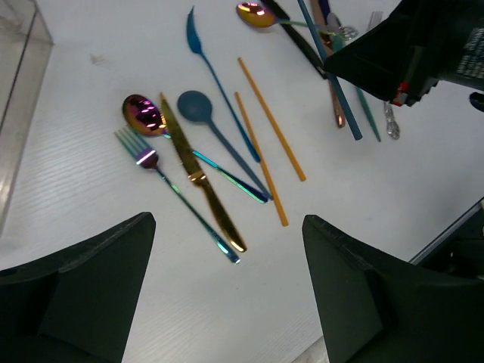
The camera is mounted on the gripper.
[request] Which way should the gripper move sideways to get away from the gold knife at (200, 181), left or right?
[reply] right
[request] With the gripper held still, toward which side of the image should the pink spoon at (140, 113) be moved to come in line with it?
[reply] right
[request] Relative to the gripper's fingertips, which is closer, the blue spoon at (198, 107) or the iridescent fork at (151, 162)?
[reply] iridescent fork
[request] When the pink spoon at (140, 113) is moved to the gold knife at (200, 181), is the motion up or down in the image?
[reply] down
